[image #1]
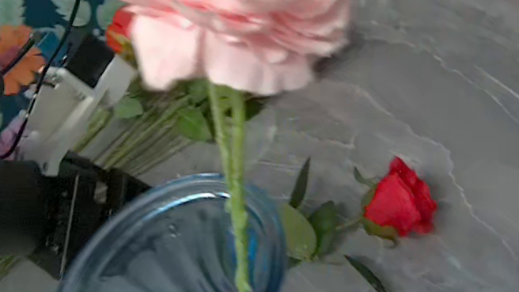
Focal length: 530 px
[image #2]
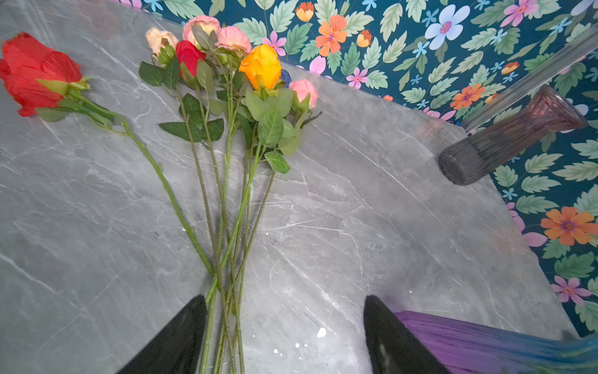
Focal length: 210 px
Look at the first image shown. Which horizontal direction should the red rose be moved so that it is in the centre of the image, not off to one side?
Left

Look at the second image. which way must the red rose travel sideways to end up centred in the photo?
Right

